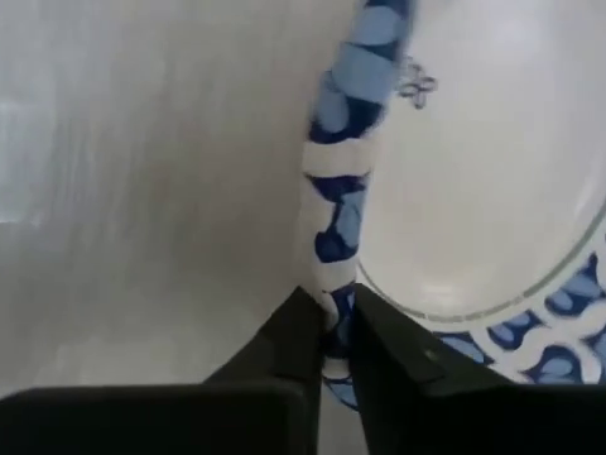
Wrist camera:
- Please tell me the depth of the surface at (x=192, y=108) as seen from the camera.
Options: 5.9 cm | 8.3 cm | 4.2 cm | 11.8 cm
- 11.8 cm
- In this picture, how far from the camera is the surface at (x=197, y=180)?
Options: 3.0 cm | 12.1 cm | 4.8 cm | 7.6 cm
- 12.1 cm
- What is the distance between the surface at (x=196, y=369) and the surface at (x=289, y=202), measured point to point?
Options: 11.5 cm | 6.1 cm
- 6.1 cm
